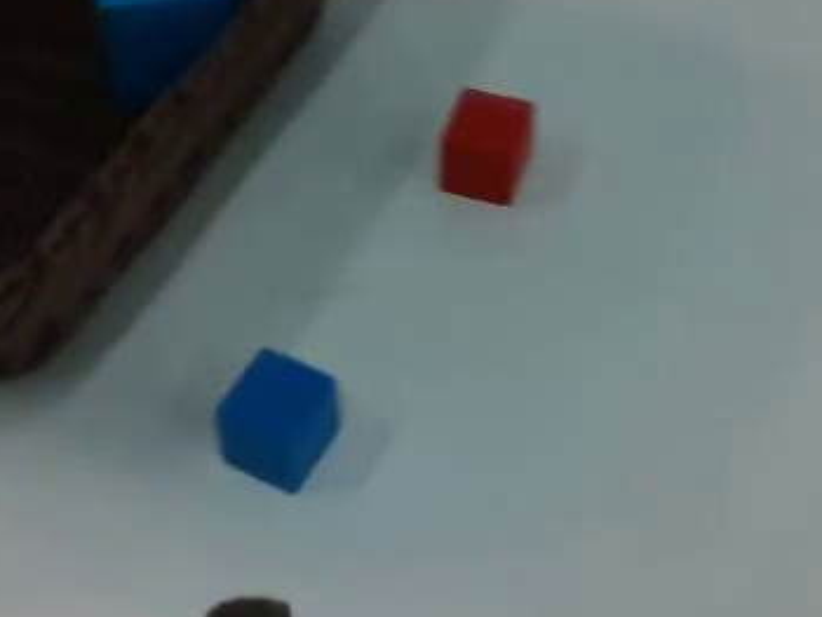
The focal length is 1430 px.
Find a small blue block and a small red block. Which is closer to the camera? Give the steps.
Small blue block: pixel (275, 418), depth: about 44.2 cm
Small red block: pixel (489, 132), depth: about 52.3 cm
Compare the depths: 44.2 < 52.3
Closer to the camera: small blue block
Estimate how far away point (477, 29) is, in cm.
60.6
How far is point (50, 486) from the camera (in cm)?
46.1
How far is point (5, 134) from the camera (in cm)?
55.4
